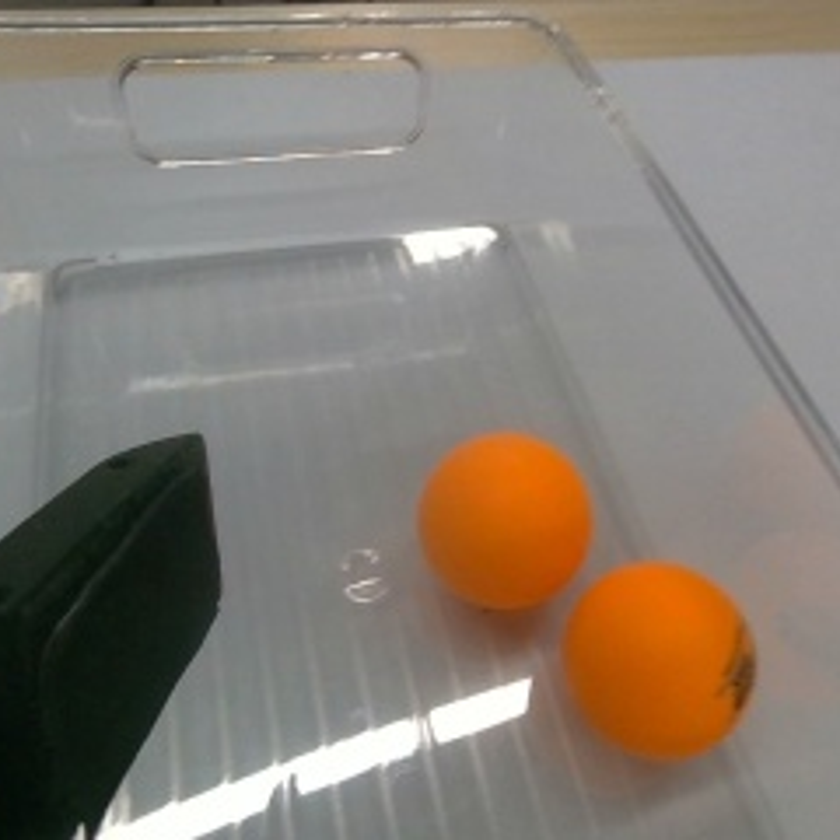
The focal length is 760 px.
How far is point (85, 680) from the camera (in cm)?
6.7
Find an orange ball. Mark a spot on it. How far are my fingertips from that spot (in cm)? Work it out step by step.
Where the fingertips would meet: at (534, 470), depth ≈ 11.4 cm
Orange ball: at (502, 509), depth ≈ 16.5 cm
Ahead = object depth - fingertip depth = 16.5 - 11.4 = 5.1 cm
Right of the fingertips ≈ -0.3 cm
Down from the fingertips ≈ 1.2 cm
Distance = √(ahead² + right² + down²) = √(5.1² + (-0.3)² + 1.2²) = 5.2 cm
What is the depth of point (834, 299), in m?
0.278
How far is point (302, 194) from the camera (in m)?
0.275
